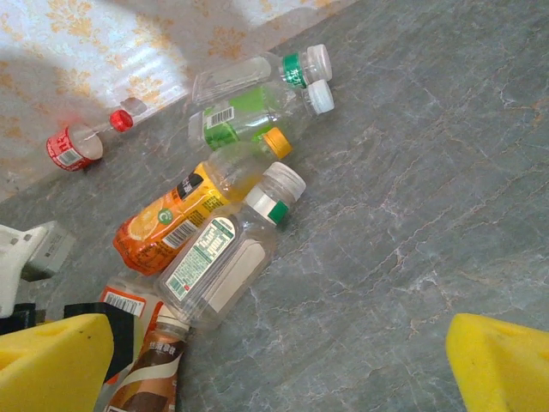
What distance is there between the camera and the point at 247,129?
347 mm

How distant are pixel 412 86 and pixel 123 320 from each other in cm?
34.8

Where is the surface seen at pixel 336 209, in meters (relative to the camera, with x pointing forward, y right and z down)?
(0.320, 0.056, 0.006)

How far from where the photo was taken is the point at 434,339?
0.789 feet

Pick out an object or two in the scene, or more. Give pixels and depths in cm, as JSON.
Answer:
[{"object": "bottles", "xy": [219, 261], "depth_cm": 27.9}]

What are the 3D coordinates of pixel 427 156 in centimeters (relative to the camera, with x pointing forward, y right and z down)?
(30.4, 13.6, -4.2)

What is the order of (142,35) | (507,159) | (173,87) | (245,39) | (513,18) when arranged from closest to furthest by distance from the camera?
(507,159) → (513,18) → (142,35) → (245,39) → (173,87)

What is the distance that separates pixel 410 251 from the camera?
275mm

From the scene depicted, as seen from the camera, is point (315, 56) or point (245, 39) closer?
point (315, 56)

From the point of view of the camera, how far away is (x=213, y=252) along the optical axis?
0.928ft

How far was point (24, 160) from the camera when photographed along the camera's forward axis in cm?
56.0

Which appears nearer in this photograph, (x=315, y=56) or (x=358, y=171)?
(x=358, y=171)

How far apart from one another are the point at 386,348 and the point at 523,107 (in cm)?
23.5

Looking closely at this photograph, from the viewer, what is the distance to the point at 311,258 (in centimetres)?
30.8

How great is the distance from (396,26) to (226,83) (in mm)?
213

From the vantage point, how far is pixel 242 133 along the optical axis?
35.0 centimetres

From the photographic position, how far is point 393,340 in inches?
9.90

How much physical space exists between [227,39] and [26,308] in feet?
1.275
